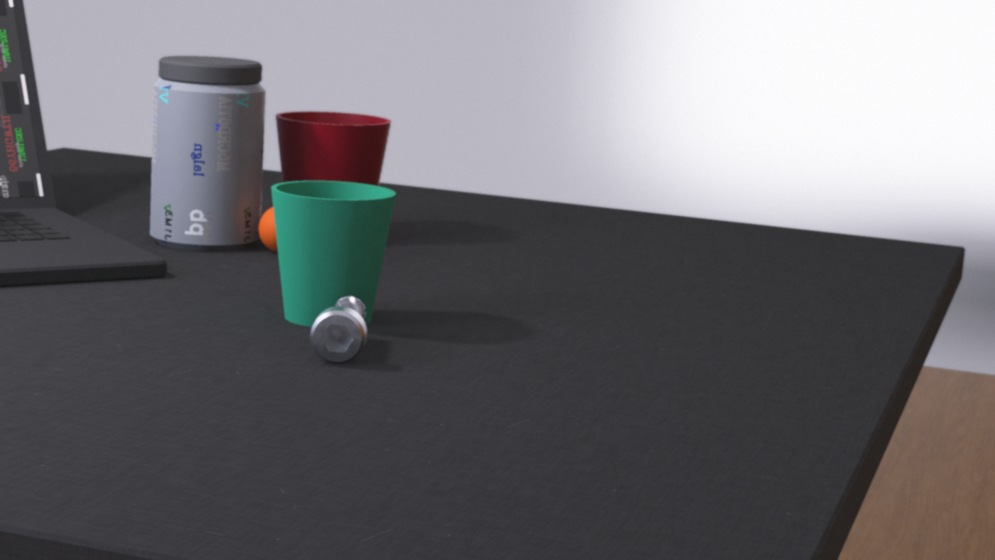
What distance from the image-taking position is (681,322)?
3.840 ft

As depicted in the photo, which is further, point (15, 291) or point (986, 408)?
point (986, 408)

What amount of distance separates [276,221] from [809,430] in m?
0.359

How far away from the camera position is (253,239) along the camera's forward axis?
1.329 meters

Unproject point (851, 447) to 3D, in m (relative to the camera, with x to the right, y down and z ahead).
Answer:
(0.179, 0.085, 0.903)

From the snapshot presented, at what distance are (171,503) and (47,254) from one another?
0.491 meters

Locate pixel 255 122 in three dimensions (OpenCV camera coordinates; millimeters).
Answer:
(-177, -115, 1310)

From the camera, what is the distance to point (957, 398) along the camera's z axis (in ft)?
16.204

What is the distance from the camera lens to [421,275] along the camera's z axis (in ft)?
4.179

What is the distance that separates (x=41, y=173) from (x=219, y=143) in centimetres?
18.3

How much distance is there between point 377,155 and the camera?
1.366m

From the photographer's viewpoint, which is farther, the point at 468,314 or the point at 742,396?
the point at 468,314

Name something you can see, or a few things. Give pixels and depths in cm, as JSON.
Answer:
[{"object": "cup", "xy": [330, 244], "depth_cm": 107.3}]

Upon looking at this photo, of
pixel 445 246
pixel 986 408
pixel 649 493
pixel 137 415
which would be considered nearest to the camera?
pixel 649 493

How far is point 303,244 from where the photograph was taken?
42.40 inches

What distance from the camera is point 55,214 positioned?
1358mm

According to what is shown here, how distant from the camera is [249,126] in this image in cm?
130.4

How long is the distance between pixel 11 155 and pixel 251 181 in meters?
0.206
